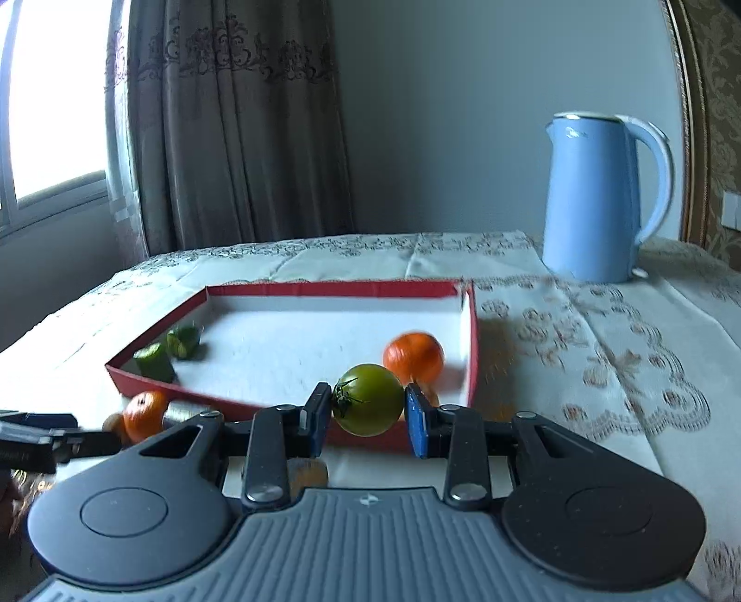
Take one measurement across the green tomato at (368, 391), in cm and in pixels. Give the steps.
Physical size ≈ 2.7 cm
Edge pixels: (368, 364), (368, 436)
Size in pixels = 436 - 364 = 72 px
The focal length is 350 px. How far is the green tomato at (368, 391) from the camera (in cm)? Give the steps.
Depth = focal length * physical size / size in pixels = 350 * 2.7 / 72 = 13.1 cm
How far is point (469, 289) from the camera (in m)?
0.32
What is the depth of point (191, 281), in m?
0.54
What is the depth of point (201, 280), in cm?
53.8
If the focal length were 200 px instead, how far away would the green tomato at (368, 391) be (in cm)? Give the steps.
Depth = focal length * physical size / size in pixels = 200 * 2.7 / 72 = 7.5 cm
